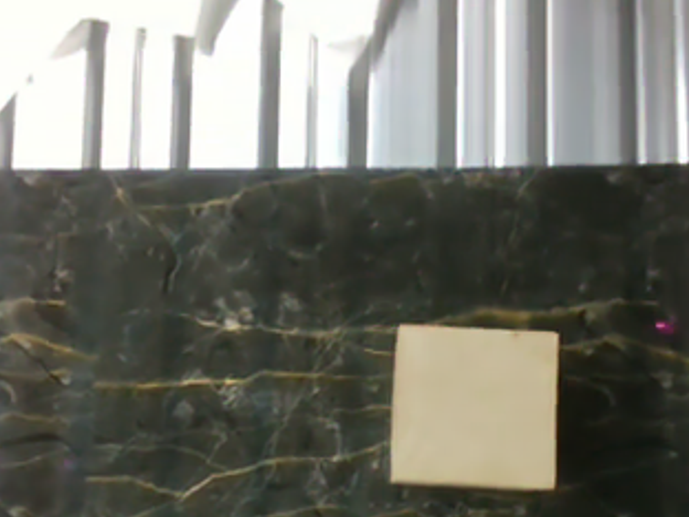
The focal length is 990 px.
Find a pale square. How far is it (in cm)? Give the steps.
Position in the image: (475, 407)
Edge pixels: (391, 403), (557, 412)
Size in the image = √((557 - 391)² + (412 - 403)²) = 166 px
Real size ≈ 6.1 cm
Distance from the camera = focal length × real size / size in the image = 990 × 6.1 / 166 = 36.4 cm
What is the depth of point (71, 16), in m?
0.452
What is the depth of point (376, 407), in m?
0.429
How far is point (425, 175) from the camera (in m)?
0.442
